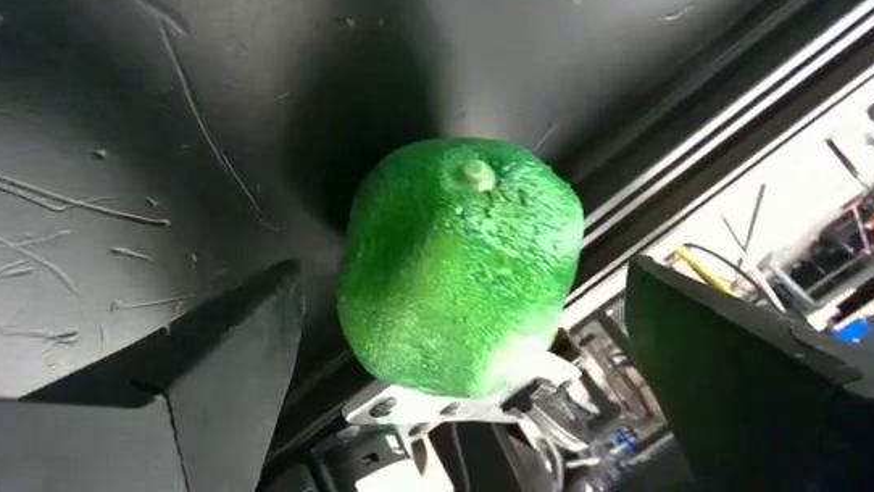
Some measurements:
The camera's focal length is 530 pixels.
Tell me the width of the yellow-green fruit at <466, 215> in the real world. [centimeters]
Around 4.7 centimetres
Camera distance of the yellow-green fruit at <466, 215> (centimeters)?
Around 9.9 centimetres
